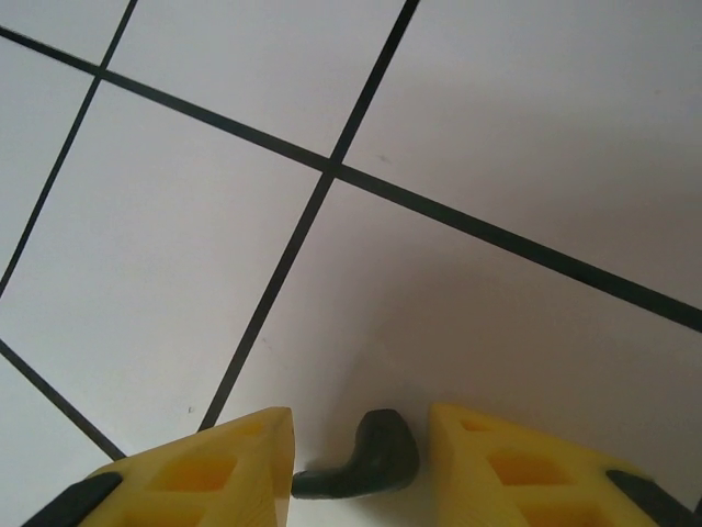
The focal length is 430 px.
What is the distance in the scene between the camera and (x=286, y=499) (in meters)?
0.087

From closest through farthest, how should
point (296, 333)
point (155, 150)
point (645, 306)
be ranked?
point (645, 306) < point (296, 333) < point (155, 150)

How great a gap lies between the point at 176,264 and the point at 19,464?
0.085 metres

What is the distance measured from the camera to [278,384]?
0.358 feet

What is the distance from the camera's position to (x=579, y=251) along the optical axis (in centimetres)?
8.9

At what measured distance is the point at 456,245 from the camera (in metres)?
0.098

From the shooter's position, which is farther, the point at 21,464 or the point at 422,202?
the point at 21,464

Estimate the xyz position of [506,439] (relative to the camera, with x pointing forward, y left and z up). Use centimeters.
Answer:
(7.2, -2.6, -2.9)

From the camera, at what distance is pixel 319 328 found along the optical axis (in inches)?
4.23

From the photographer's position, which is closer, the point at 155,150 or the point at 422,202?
the point at 422,202

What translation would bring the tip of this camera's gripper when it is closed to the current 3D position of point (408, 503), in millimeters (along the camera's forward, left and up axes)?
(1, -11, -17)

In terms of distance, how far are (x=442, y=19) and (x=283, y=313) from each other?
0.275 ft

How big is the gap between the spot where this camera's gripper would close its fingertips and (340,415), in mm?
10

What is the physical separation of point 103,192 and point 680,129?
15.7 cm

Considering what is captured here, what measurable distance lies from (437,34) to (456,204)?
0.044 m

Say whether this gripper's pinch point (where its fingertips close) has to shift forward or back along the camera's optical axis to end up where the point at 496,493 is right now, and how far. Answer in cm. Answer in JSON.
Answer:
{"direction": "back", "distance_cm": 3.6}

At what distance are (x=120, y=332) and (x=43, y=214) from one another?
0.057 metres

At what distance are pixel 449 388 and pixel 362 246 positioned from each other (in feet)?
0.126

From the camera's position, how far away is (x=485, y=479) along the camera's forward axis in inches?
2.41

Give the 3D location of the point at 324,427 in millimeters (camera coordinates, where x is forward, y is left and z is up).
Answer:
(103, 6, -38)

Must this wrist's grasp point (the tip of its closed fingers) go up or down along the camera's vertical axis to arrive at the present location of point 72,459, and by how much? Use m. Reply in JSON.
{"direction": "down", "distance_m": 0.024}

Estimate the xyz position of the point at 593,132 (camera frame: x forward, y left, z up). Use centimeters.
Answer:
(9.1, -5.2, 2.9)

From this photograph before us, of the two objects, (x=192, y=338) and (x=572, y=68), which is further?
(x=192, y=338)

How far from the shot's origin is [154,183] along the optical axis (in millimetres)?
134

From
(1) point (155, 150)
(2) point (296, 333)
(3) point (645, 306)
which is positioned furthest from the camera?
(1) point (155, 150)

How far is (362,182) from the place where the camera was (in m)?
0.109

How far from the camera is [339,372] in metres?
0.104
